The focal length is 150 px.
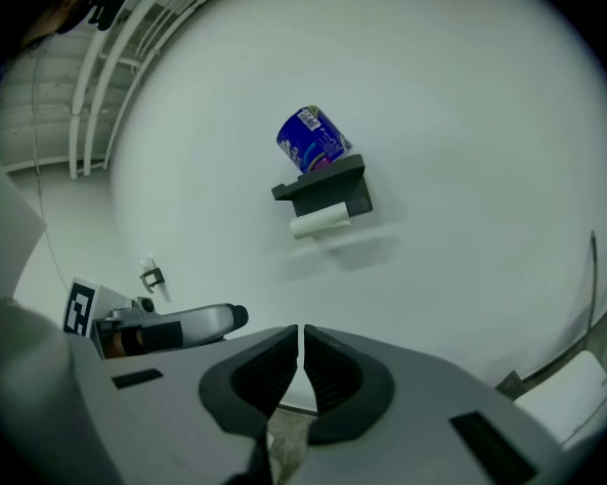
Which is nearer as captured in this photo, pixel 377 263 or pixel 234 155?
pixel 377 263

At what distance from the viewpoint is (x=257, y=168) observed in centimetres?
37.5

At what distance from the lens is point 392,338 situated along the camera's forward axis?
0.355 m

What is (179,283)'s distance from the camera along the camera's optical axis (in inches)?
26.44

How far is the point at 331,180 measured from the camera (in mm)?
283

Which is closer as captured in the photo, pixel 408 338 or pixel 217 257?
pixel 408 338

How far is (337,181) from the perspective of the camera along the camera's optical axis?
316 mm

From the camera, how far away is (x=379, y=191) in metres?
0.296

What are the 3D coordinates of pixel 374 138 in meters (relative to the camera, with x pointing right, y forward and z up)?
(0.146, 0.272, 0.216)

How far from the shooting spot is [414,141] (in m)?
0.245

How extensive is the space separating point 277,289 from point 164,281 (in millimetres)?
866

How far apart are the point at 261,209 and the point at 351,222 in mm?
232

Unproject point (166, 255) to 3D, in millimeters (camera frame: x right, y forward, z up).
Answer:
(-730, 661, -62)

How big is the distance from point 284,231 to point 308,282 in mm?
150

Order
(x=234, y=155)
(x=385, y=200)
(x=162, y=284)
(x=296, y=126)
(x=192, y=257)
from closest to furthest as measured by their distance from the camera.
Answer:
(x=296, y=126), (x=385, y=200), (x=234, y=155), (x=192, y=257), (x=162, y=284)

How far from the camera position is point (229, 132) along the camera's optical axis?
0.376 metres

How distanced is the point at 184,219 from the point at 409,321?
0.836 meters

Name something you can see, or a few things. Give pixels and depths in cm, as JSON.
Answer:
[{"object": "wrapped roll", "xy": [312, 139], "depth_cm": 21.8}]
